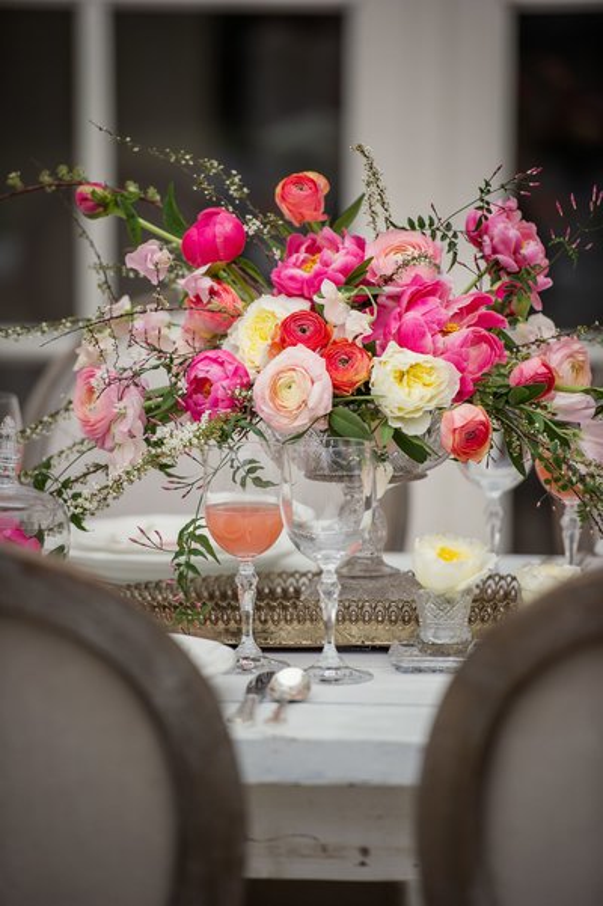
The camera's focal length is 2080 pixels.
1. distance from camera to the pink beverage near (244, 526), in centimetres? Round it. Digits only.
175
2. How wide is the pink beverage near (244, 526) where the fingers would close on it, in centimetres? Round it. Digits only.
6
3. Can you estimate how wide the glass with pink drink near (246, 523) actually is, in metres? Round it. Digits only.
0.06
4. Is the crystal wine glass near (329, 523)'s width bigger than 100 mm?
Nope.
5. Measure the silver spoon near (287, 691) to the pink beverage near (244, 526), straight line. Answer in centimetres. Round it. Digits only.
21
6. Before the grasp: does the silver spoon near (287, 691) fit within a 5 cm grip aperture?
Yep.
